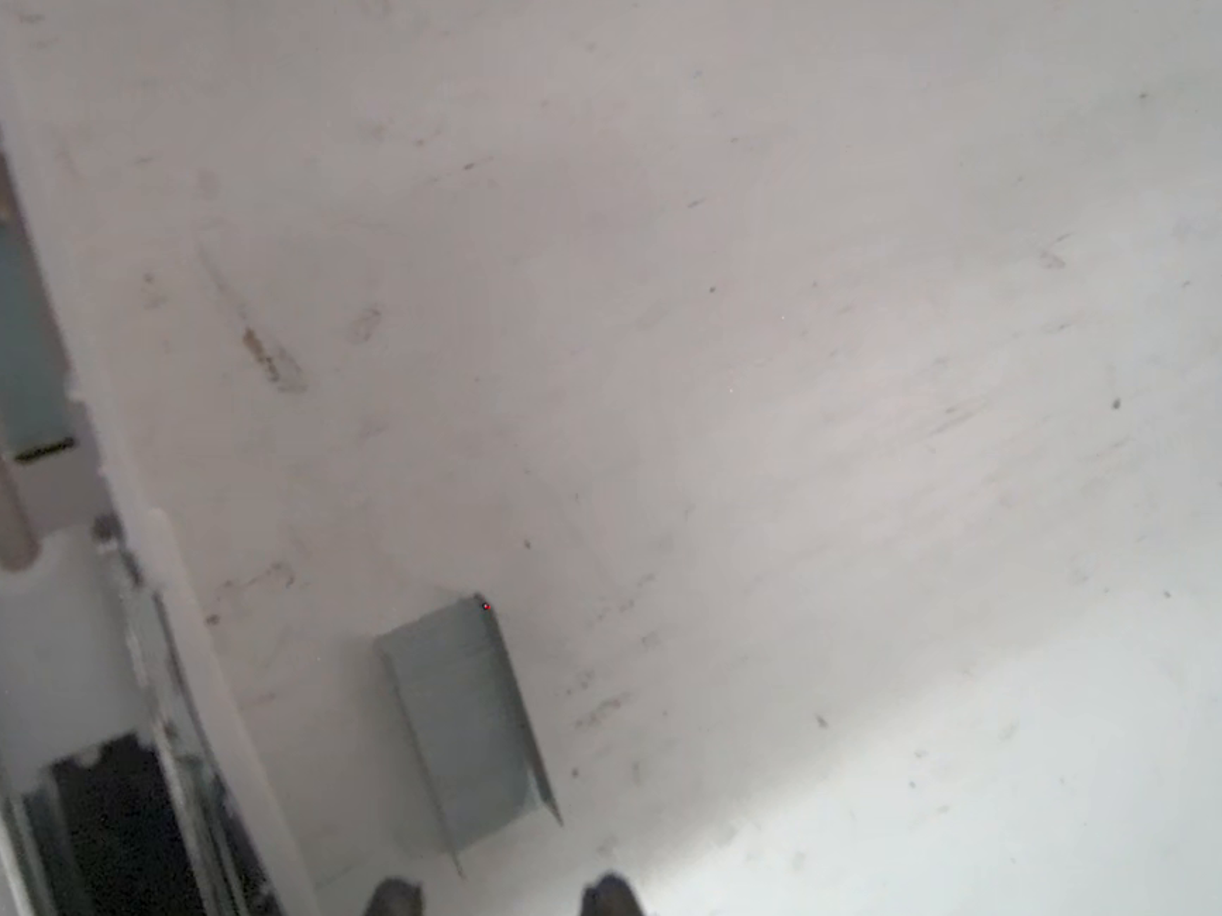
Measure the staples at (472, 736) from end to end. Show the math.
True span ≈ 2.6 cm
Edges: (428, 614), (505, 826)
Span in pixels = √((505 - 428)² + (826 - 614)²) = 226 px
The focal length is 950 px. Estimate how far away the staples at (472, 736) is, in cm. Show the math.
Depth = focal length · true span / span in pixels = 950 · 2.6 / 226 = 10.9 cm
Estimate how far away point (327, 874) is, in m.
0.107
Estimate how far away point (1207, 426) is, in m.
0.139
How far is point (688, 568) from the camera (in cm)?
11.7
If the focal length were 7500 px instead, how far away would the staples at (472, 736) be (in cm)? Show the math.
Depth = focal length · true span / span in pixels = 7500 · 2.6 / 226 = 86.3 cm
